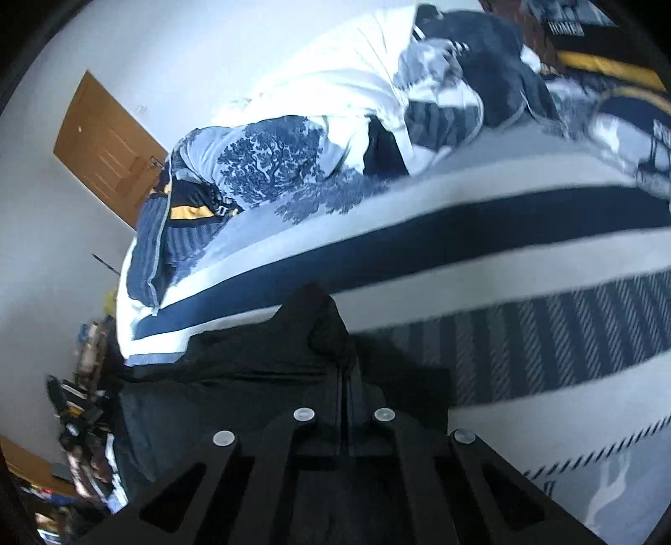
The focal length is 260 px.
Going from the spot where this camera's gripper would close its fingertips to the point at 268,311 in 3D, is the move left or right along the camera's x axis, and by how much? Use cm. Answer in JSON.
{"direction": "left", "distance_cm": 11.3}

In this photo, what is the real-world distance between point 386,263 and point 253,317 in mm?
227

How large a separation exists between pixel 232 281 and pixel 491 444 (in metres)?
0.510

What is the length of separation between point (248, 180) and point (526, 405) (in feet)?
2.184

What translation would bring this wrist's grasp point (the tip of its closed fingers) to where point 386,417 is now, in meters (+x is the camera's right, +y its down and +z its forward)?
(0.015, 0.006, -0.048)

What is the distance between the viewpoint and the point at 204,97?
3.620 ft

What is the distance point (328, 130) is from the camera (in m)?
0.423

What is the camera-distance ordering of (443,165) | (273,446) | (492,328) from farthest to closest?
(443,165), (492,328), (273,446)

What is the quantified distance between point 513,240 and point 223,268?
1.851 ft

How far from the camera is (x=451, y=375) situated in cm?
21.0

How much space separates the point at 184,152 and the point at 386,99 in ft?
2.124

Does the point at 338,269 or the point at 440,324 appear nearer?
the point at 440,324

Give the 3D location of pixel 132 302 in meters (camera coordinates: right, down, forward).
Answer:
(-0.910, 0.033, 0.857)

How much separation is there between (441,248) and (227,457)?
0.960 feet

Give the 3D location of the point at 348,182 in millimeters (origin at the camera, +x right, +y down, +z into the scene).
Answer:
(17, -219, 463)

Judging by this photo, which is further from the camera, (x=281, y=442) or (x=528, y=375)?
(x=528, y=375)

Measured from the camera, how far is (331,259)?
14.74 inches

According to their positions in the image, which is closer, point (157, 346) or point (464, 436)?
point (464, 436)

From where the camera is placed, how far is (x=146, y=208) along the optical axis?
0.704 metres

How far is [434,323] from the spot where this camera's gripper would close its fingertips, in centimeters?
14.9

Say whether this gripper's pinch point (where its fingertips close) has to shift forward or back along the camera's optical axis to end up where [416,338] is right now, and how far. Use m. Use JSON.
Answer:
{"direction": "forward", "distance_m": 0.118}

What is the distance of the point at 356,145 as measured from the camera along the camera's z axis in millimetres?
419

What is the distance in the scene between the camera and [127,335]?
84.1 cm

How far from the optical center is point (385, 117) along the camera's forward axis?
0.376 metres

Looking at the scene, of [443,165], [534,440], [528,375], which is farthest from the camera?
[443,165]

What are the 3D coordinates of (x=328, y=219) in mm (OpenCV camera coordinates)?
(-20, -131, 431)

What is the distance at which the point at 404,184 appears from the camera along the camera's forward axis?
1.236 ft
